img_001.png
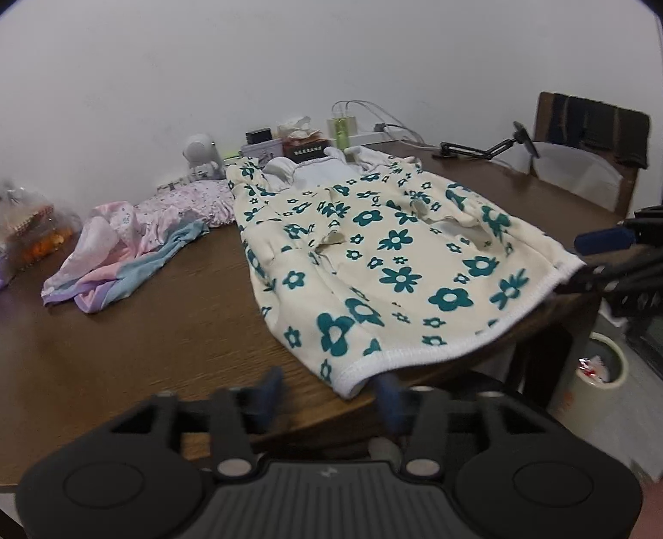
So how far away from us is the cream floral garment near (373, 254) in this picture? 295 mm
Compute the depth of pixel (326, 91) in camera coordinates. 789 mm
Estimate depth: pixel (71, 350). 249 mm
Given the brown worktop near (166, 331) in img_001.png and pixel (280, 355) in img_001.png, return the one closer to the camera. Pixel (280, 355) in img_001.png
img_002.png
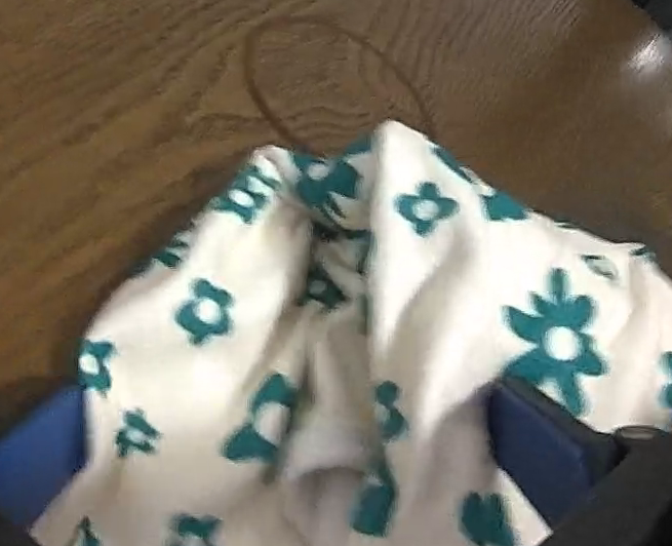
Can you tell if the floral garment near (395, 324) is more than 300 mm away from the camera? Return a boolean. False
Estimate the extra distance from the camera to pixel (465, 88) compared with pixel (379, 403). 174 mm
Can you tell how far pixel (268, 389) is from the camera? 152 mm
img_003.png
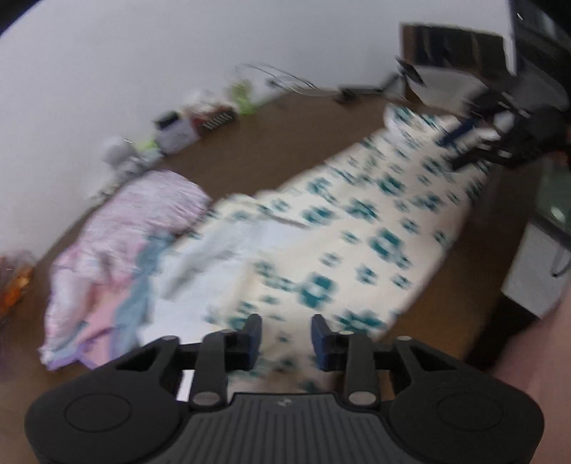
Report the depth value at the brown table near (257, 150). 464 mm
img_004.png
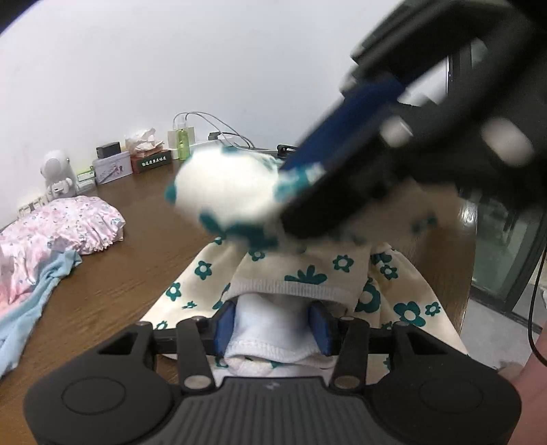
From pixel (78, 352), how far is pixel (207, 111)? 780 mm
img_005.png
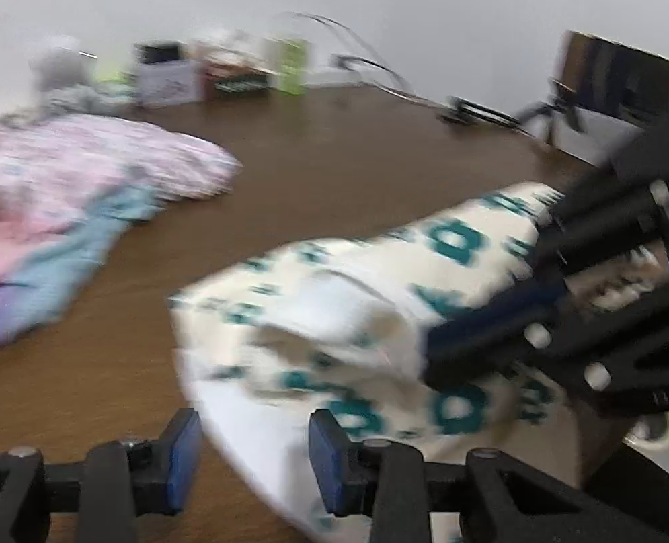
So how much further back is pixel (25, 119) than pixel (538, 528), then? 552 mm
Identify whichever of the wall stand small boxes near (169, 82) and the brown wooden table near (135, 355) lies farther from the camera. The wall stand small boxes
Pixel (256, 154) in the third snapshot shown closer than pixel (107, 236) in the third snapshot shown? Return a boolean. False
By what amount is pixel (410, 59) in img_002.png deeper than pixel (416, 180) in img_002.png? 144 mm
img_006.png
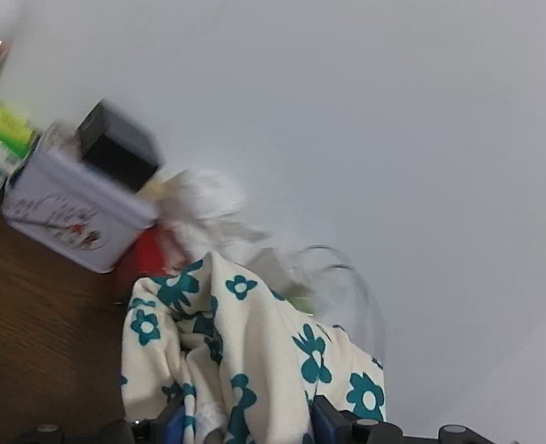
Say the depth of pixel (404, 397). 688 mm
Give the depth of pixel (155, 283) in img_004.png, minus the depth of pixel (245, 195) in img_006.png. -160 mm
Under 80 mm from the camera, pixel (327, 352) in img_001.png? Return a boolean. False
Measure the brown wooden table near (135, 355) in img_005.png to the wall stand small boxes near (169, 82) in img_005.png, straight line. 594 mm
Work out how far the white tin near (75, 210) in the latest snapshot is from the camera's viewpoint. 265 mm
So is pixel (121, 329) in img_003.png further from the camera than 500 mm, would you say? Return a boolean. False
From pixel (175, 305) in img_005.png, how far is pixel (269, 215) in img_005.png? 130 mm
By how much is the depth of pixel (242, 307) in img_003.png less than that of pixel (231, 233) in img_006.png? 119 mm
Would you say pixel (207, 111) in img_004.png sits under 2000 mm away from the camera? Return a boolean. True
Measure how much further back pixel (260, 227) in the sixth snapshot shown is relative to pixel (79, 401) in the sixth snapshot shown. 195 mm
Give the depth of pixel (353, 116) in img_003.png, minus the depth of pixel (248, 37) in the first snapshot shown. -193 mm
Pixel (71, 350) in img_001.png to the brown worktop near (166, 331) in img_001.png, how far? 133 mm
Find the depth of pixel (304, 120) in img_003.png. 508 mm
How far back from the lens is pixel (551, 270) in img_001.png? 176 mm
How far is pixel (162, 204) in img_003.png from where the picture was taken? 400 mm
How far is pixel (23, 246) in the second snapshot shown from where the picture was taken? 176 mm
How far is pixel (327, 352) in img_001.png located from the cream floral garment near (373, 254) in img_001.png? 141 mm
